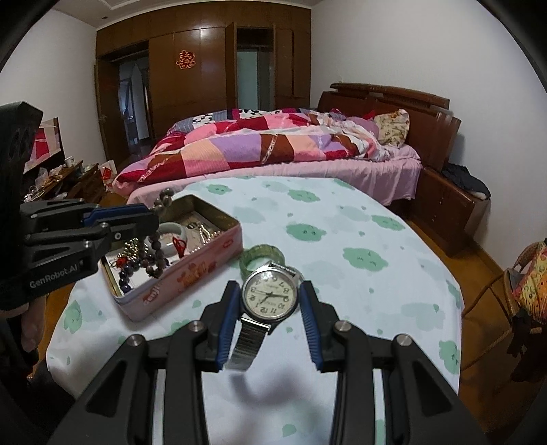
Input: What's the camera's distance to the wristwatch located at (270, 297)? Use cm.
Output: 11.9 centimetres
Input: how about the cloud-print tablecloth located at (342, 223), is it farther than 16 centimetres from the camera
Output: yes
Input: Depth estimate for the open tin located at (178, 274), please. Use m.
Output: 0.230 metres
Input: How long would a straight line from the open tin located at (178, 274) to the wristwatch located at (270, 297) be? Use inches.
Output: 6.1 inches
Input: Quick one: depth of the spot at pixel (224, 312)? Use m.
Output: 0.089 metres
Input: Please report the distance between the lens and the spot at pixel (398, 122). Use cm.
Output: 129.5 centimetres
